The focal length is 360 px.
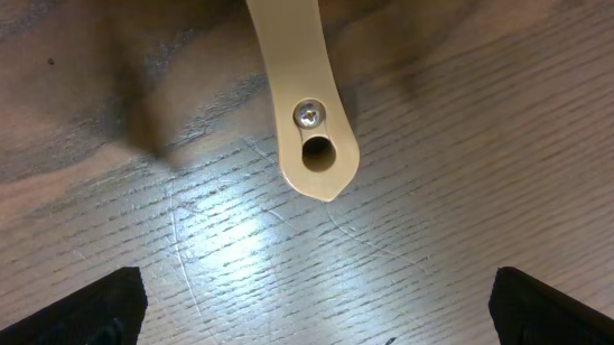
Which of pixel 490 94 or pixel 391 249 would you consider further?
pixel 391 249

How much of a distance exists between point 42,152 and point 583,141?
19.2 centimetres

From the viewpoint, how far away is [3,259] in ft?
0.428

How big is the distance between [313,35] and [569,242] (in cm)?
14.6

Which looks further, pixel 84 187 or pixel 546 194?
pixel 546 194

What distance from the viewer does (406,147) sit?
0.129 meters

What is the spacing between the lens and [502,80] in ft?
0.401

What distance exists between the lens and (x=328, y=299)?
15.5 cm

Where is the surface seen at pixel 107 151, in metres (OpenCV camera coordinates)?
(-0.064, -0.007, 0.118)

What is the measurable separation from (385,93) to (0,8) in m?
0.113

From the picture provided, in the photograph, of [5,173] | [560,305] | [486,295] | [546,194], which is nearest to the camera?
[560,305]

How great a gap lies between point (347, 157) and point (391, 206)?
0.038 meters

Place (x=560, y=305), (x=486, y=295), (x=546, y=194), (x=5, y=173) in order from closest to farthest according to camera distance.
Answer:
1. (x=560, y=305)
2. (x=5, y=173)
3. (x=546, y=194)
4. (x=486, y=295)

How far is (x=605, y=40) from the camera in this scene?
120 millimetres

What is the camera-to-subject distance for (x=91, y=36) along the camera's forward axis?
10.3cm

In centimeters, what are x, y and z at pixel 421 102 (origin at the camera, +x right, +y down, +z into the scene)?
(3.9, -2.4, 12.2)

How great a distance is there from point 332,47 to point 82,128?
0.269 ft

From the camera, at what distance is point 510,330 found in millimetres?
87

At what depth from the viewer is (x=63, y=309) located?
2.79 inches

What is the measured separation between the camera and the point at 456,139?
13.0 centimetres

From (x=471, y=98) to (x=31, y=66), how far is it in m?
0.138

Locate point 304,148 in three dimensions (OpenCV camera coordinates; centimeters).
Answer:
(-0.1, -0.8, 11.3)

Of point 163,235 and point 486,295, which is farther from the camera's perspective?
point 486,295
